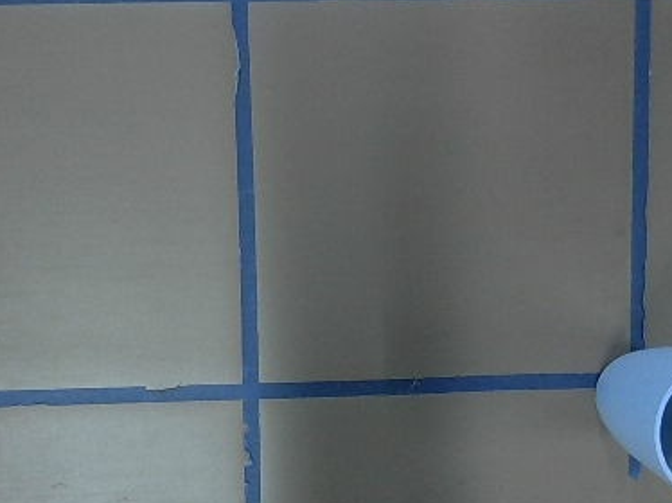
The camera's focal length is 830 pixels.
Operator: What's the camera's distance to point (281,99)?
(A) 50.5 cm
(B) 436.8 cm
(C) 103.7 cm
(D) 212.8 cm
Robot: A
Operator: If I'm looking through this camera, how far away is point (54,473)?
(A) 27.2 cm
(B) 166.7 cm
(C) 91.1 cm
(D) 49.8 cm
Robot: D
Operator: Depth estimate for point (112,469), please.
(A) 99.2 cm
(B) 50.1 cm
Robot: B
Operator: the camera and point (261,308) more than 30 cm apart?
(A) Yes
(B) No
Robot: A
